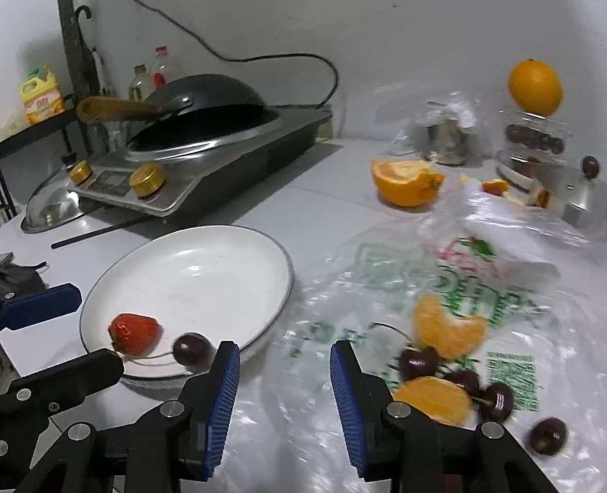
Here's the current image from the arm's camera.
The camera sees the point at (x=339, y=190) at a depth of 44.8cm.
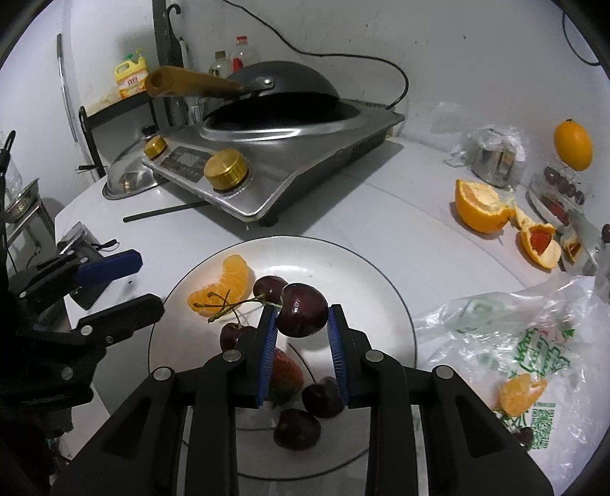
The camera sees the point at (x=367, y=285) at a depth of 17.4cm.
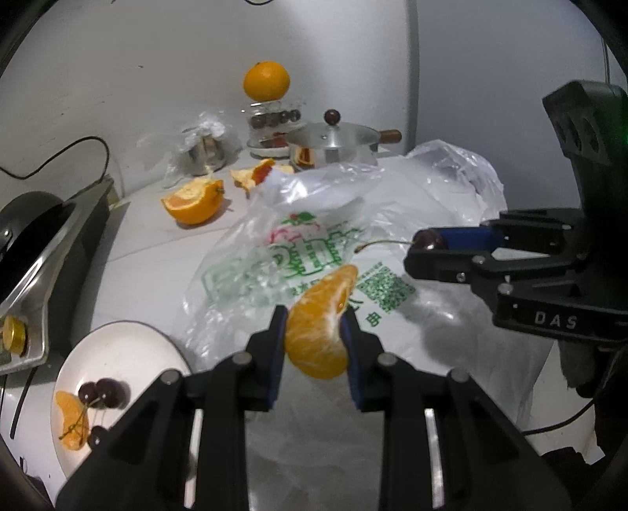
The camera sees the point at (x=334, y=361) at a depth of 9.1cm.
